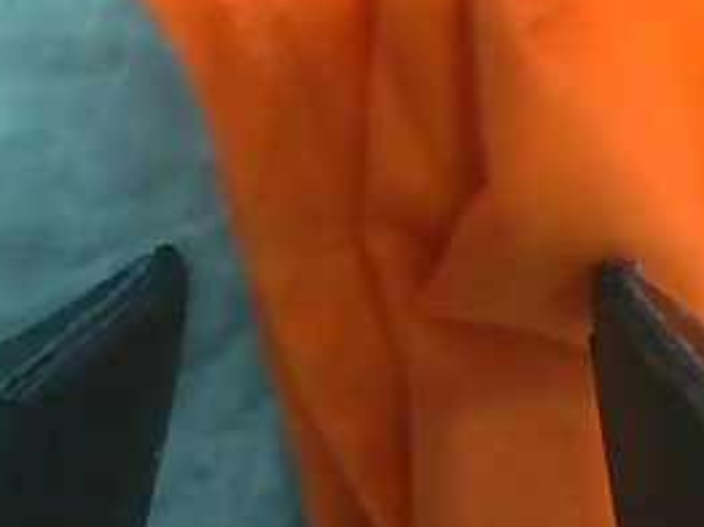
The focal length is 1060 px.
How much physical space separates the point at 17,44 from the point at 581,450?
10.1 cm

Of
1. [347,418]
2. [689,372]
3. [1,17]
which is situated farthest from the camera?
[347,418]

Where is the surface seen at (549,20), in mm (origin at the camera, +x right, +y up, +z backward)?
(27, 33, -139)

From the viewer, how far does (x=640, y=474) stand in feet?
0.386

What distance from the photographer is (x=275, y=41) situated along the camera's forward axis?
5.64 inches

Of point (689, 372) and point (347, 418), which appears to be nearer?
point (689, 372)

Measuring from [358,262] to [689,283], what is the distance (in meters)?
0.049

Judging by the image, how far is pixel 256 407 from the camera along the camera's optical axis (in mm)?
167

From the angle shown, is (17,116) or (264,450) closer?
(17,116)

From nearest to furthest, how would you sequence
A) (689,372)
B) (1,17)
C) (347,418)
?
(689,372), (1,17), (347,418)

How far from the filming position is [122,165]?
151 mm

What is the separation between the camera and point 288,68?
0.475ft

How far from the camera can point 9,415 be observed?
94mm

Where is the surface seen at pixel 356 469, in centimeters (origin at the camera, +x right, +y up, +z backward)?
(0.1, -3.0, -16.2)

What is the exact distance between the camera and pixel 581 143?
0.141 metres

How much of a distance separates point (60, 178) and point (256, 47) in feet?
0.107

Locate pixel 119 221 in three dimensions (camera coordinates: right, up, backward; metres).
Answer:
(-0.033, 0.006, -0.152)

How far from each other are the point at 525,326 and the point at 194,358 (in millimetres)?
49

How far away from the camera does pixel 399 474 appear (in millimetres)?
163

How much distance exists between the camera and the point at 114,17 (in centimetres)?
14.6

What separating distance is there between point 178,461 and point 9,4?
71 mm

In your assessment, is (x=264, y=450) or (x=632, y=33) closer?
(x=632, y=33)

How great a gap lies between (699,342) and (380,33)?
0.203 ft
